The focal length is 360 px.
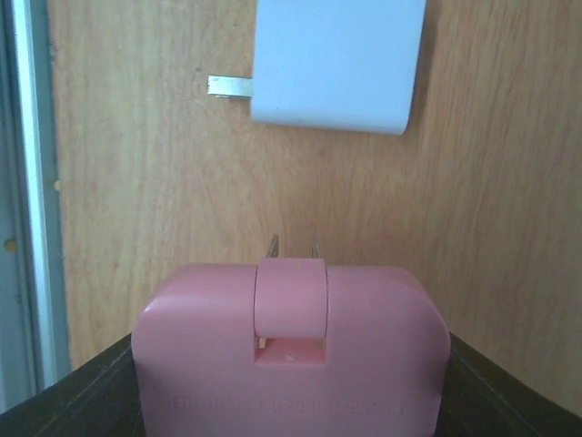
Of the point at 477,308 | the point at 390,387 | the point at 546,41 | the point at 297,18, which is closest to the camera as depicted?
the point at 390,387

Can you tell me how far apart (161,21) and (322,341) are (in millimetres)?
128

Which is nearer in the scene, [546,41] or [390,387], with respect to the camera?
[390,387]

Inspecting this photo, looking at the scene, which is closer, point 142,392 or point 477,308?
point 142,392

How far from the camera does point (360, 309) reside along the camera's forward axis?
0.068 meters

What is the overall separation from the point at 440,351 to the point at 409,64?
0.082 meters

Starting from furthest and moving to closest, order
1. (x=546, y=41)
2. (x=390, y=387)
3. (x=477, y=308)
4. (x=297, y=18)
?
(x=477, y=308) > (x=546, y=41) > (x=297, y=18) > (x=390, y=387)

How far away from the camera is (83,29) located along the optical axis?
0.135m

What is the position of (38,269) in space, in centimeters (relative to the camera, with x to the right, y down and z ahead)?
(-11.2, 2.4, 15.9)

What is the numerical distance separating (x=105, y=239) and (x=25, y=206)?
38mm

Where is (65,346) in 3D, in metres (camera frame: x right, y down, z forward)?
(-0.106, 0.062, 0.168)

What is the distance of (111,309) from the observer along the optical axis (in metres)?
0.162

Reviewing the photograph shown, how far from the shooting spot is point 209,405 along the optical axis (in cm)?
7.2

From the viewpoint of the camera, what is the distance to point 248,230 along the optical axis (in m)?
0.151

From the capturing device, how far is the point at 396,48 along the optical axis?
0.351 ft

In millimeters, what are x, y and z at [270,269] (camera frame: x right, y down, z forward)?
(-4, 11, 74)

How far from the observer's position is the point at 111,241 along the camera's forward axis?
154 millimetres

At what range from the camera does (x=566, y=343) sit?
158 mm

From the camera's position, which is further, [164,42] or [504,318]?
[504,318]

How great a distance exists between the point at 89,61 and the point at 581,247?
21.3cm

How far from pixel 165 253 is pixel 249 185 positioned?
48mm

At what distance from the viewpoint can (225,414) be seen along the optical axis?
0.236 feet

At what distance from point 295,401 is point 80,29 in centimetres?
14.9
